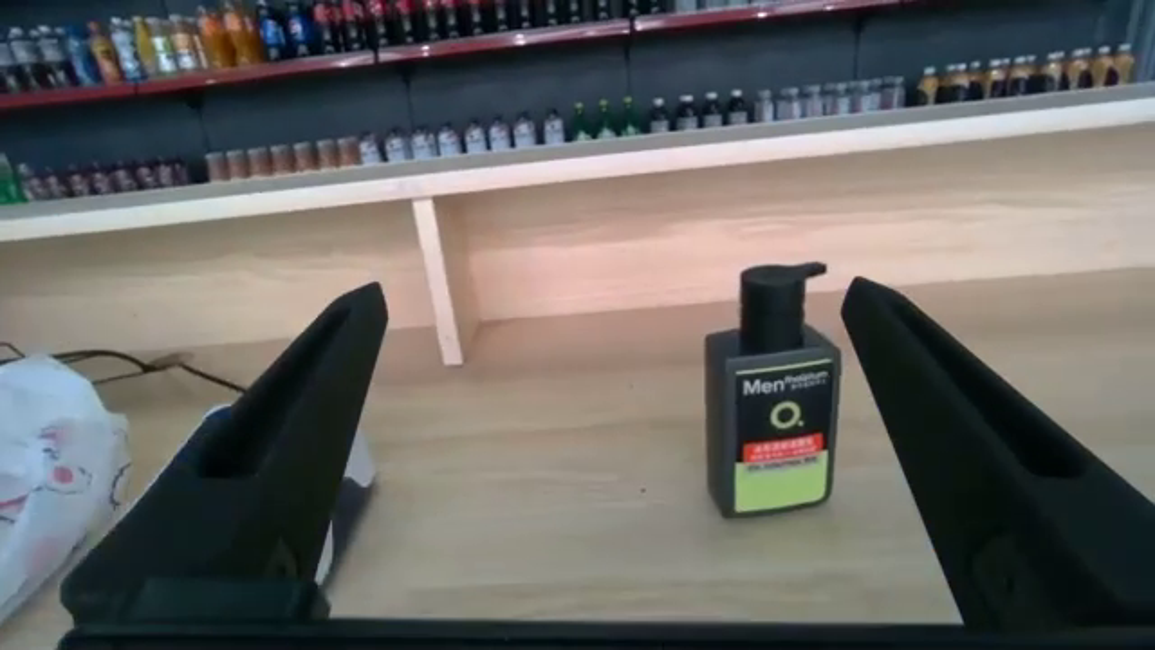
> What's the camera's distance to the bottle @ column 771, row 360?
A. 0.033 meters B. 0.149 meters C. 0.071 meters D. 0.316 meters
D
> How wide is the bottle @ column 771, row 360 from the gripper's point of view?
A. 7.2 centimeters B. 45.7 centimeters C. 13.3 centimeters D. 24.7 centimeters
A
